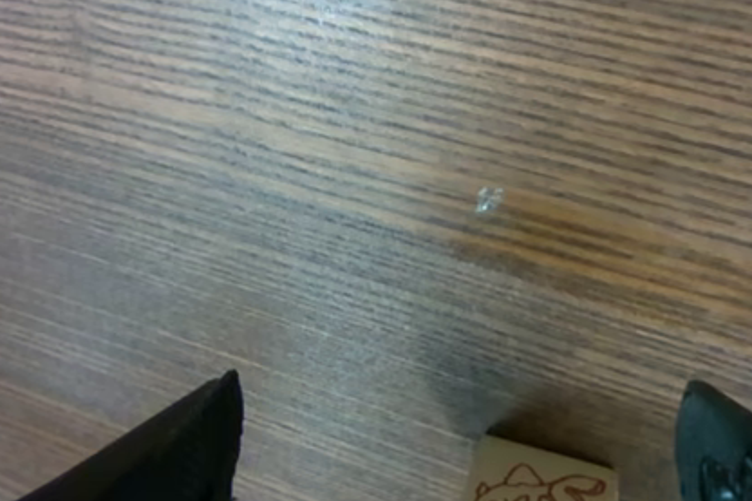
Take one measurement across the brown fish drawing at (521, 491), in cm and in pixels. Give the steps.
Actual span: about 2.6 cm
Endpoints: (478, 491), (602, 491)
Span in the image = 602 - 478 = 124 px
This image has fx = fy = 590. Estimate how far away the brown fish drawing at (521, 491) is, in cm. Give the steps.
Distance = focal length * actual span / span in the image = 590 * 2.6 / 124 = 12.4 cm
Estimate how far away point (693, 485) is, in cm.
8.8
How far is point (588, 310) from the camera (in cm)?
12.0
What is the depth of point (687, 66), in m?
0.105
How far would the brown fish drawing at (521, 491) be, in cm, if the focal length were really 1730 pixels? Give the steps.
Distance = focal length * actual span / span in the image = 1730 * 2.6 / 124 = 36.3 cm
